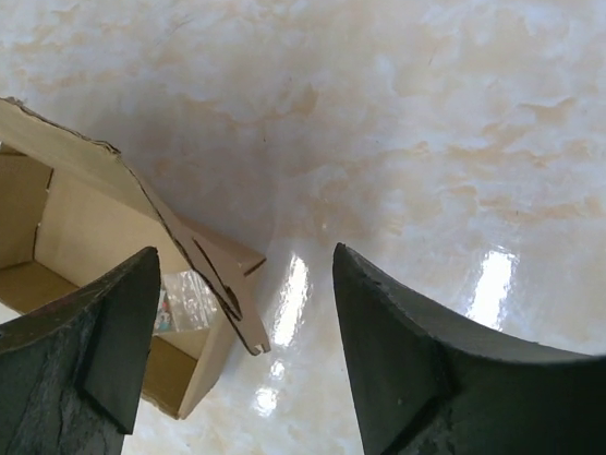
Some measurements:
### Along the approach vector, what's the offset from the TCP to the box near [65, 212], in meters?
Around 0.120m forward.

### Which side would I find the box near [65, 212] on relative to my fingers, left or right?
Pretty sure it's left.

